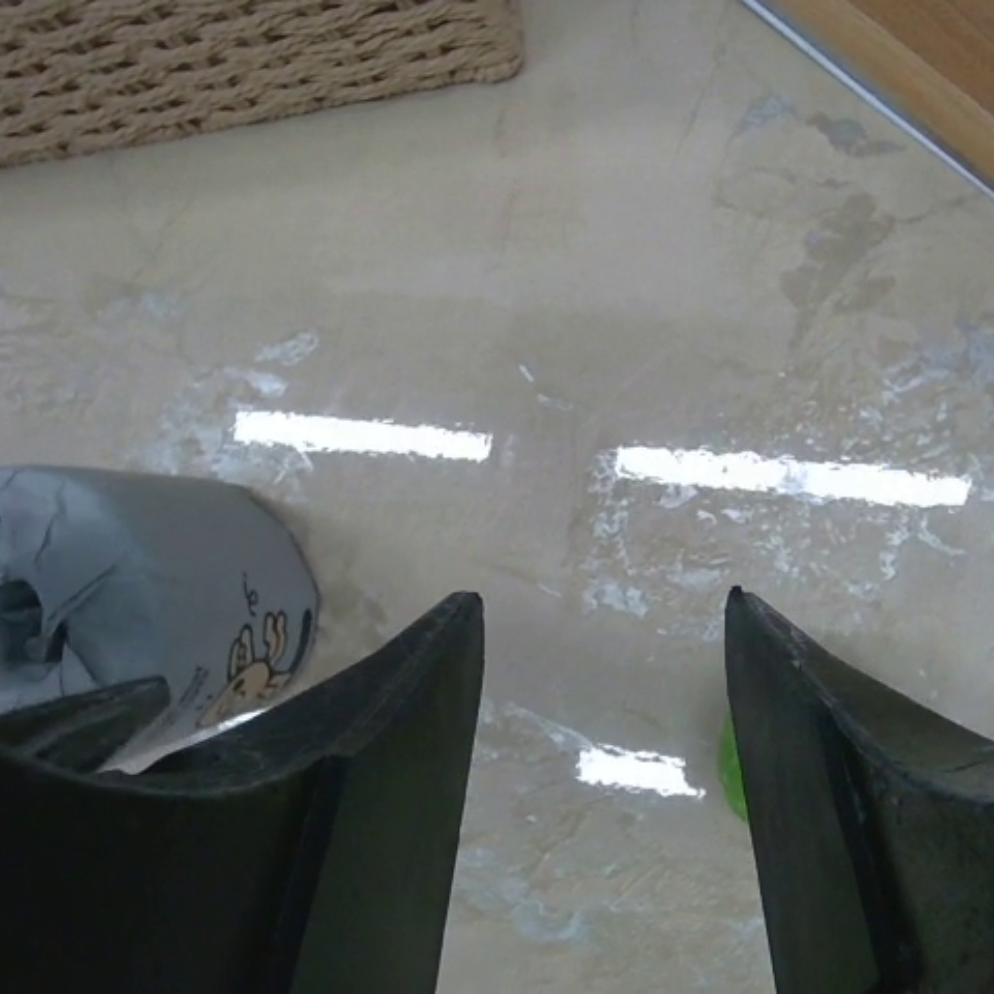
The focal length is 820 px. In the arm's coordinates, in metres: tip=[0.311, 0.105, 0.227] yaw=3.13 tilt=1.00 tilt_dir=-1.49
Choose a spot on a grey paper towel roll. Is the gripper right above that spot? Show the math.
Grey paper towel roll: at (102, 578)
Where the gripper would land: (675, 607)
Gap right in the picture ≈ -0.181 m
Gap up in the picture ≈ 0.009 m
Picture right, in the arm's axes = (cos(yaw), sin(yaw)) = (cos(3.13), sin(3.13)) = (-1.000, 0.012)
Picture up, in the arm's axes = (-sin(yaw), cos(yaw)) = (-0.012, -1.000)
Move = gap right × picture right + gap up × picture up = -0.181 × (-1.000, 0.012) + 0.009 × (-0.012, -1.000) = (0.181, -0.011) m
New position = tip + move = (0.311, 0.105) + (0.181, -0.011) = (0.492, 0.094) m
Distance to move = √(0.181² + (-0.011)²) = 0.181 m
Lined up (within 0.02 m)? 0.181 ≥ 0.02, so no
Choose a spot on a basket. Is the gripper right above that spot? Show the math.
Basket: at (34, 77)
Where the gripper would land: (675, 607)
Gap right in the picture ≈ -0.269 m
Gap up in the picture ≈ 0.227 m
Picture right, in the arm's axes = (cos(yaw), sin(yaw)) = (cos(3.13), sin(3.13)) = (-1.000, 0.012)
Picture up, in the arm's axes = (-sin(yaw), cos(yaw)) = (-0.012, -1.000)
Move = gap right × picture right + gap up × picture up = -0.269 × (-1.000, 0.012) + 0.227 × (-0.012, -1.000) = (0.266, -0.230) m
New position = tip + move = (0.311, 0.105) + (0.266, -0.230) = (0.577, -0.125) m
Distance to move = √(0.266² + (-0.230)²) = 0.352 m
Lined up (within 0.02 m)? 0.352 ≥ 0.02, so no
